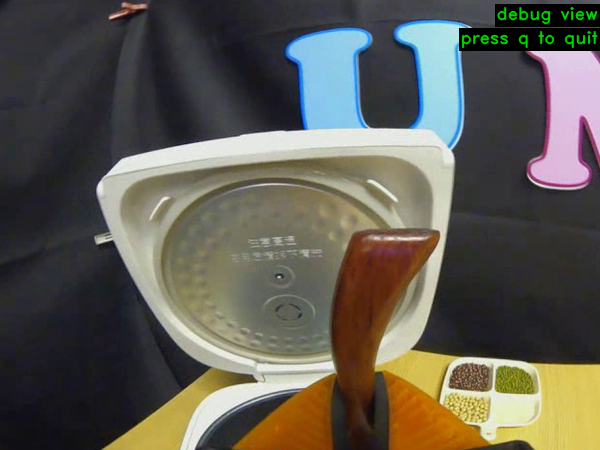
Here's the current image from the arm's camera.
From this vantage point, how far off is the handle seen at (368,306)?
Looks like 3.6 in.

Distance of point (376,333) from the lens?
The depth is 3.7 in.

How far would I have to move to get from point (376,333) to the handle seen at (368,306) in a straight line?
roughly 0.5 in

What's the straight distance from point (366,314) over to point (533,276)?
The distance is about 20.1 in.

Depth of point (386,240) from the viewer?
I'd estimate 3.4 in.

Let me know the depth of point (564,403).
About 9.7 in from the camera.

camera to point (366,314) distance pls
The camera is 3.6 in from point (366,314).

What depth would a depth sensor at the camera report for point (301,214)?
6.9 in from the camera.

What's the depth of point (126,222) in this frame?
6.5 in or so.

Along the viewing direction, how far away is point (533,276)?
The camera is 16.6 in from point (533,276).

